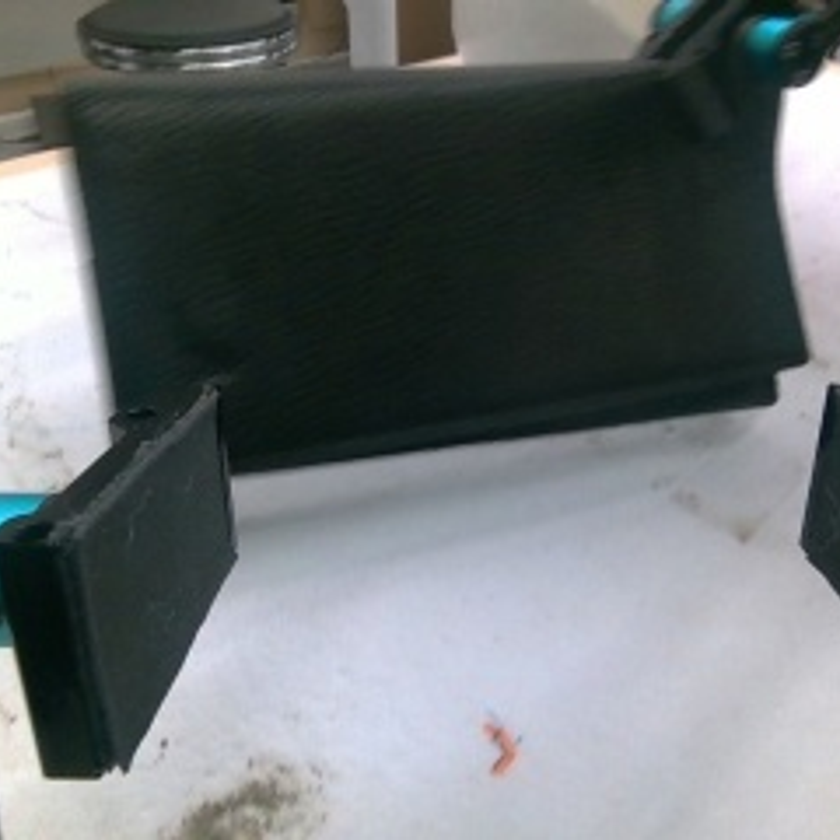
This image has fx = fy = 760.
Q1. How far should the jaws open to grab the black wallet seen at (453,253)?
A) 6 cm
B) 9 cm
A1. B

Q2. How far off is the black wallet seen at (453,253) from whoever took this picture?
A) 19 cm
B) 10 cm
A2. A

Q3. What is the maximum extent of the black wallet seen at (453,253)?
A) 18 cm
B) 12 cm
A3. A

